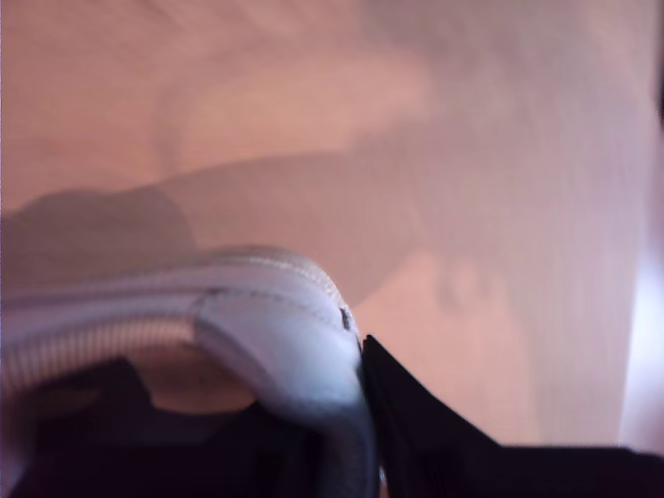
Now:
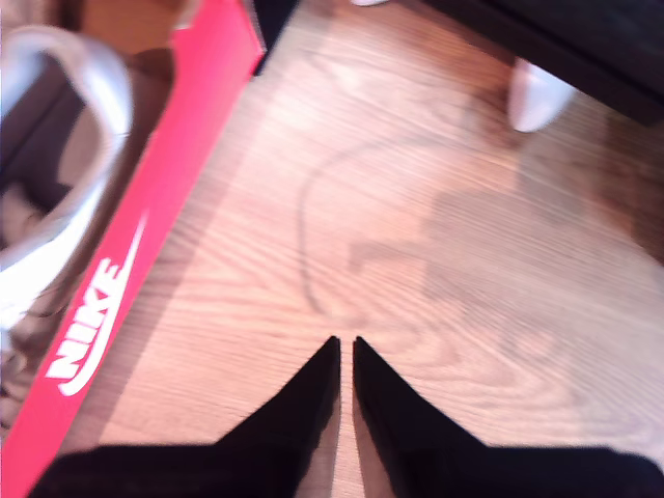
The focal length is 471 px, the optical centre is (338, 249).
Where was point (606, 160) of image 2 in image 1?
out of view
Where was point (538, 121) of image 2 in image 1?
out of view
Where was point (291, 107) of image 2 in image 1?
out of view
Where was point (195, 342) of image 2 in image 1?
out of view
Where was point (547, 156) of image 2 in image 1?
out of view
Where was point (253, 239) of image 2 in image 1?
out of view
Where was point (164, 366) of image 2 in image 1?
out of view
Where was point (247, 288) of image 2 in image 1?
out of view
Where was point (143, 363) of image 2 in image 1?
out of view
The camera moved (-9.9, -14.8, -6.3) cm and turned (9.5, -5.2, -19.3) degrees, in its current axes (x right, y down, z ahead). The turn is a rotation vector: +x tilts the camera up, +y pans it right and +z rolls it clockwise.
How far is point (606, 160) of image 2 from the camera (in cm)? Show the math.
Same point in image 1: out of view, so can't triangulate
Depth by eye: about 31.2 cm
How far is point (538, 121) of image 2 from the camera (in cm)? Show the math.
Same point in image 1: out of view, so can't triangulate
Depth by eye: about 29.0 cm
